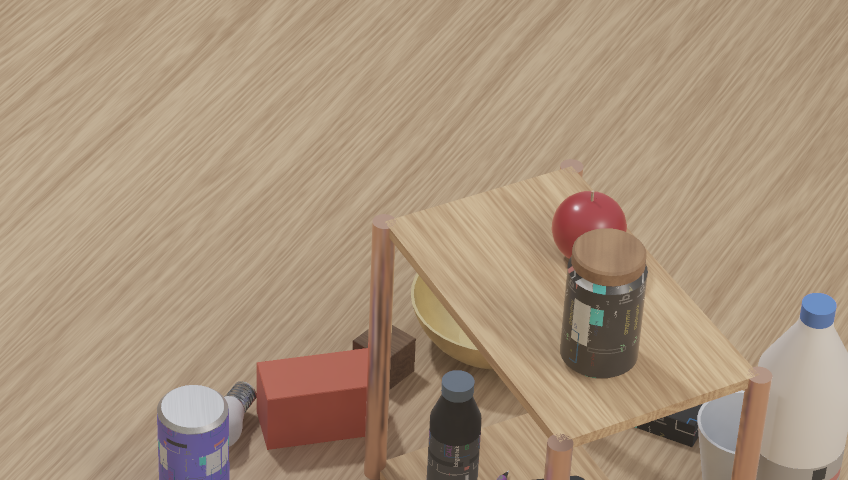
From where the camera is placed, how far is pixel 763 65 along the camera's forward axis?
3182 millimetres

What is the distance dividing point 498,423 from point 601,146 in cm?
48.7

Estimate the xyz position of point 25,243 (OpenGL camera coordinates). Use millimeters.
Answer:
(-420, -4, -2877)

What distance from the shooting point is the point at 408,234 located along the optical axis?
2.421 meters

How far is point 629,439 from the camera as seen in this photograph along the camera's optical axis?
2678 millimetres

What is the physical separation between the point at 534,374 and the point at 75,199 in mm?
820

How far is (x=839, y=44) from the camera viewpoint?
10.567 ft

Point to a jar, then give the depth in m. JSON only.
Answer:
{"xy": [604, 303], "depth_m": 2.222}

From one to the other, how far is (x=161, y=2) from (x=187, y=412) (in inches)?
33.75

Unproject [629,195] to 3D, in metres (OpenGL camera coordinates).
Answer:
(0.225, 0.049, -2.981)

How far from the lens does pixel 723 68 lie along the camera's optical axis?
124.95 inches

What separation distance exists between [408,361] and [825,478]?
47.6 centimetres

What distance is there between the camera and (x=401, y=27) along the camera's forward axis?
3.214 metres

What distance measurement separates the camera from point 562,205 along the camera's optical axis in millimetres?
2379

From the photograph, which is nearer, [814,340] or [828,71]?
[814,340]

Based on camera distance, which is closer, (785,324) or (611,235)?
(611,235)

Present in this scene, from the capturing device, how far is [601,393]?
2.267 meters
